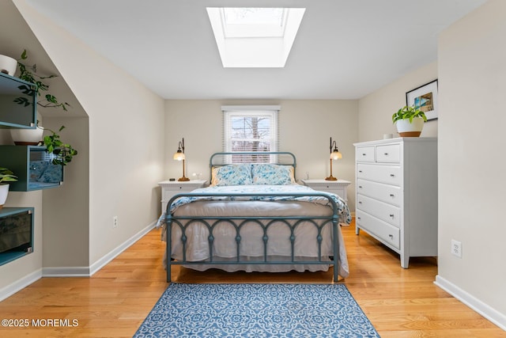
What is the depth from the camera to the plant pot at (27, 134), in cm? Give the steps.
Opposite edges: (11, 137), (43, 135)
Actual size across the view: about 24.7 cm
Size in pixels = sqrt((43 - 11)^2 + (137 - 135)^2) = 32 px
Focal length: about 250 px
Distance = focal length * actual size / size in pixels = 250 * 24.7 / 32 = 193.0 cm
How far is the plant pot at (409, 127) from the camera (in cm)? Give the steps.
Opposite edges: (395, 124), (424, 123)
Actual size across the view: about 30.9 cm
Size in pixels = sqrt((424 - 395)^2 + (124 - 123)^2) = 29 px
Distance = focal length * actual size / size in pixels = 250 * 30.9 / 29 = 266.4 cm
